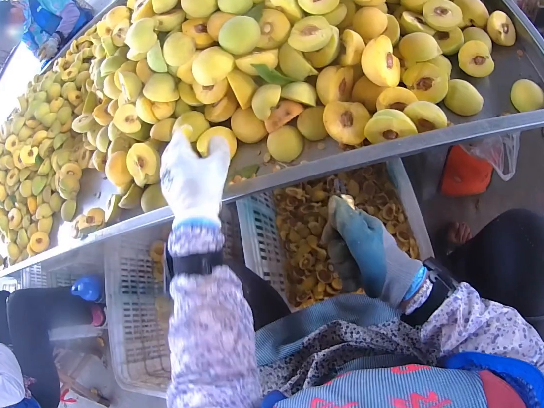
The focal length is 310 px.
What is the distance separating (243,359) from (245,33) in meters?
0.441

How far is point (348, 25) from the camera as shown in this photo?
41.2 centimetres

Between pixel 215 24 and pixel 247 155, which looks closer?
pixel 215 24

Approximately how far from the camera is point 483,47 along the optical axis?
337 millimetres

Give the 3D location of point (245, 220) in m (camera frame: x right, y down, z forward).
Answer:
(-0.053, 0.033, 0.618)

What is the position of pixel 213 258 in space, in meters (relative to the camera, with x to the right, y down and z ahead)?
(-0.069, 0.064, 0.350)

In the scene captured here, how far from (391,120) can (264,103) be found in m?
0.183

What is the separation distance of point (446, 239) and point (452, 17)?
1.667ft

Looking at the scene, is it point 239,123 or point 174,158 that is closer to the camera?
point 174,158

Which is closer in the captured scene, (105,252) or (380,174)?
(380,174)

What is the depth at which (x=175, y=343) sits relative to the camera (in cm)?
29.6

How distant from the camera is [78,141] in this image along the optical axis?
0.735m

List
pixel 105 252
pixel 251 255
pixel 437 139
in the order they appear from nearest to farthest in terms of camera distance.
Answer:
pixel 437 139 < pixel 251 255 < pixel 105 252

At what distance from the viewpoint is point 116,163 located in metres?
0.523

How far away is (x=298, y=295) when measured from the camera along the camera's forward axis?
2.126ft

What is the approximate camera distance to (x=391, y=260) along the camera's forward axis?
307 millimetres

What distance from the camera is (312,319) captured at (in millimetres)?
443

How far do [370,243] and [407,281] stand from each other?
0.059m

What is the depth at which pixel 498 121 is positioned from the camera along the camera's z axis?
304mm

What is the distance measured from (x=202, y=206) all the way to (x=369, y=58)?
29.0 cm

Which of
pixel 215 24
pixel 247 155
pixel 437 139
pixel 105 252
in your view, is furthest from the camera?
pixel 105 252

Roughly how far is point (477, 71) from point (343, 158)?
0.269 meters

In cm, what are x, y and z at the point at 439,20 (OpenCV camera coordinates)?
(25.5, -29.1, 35.8)
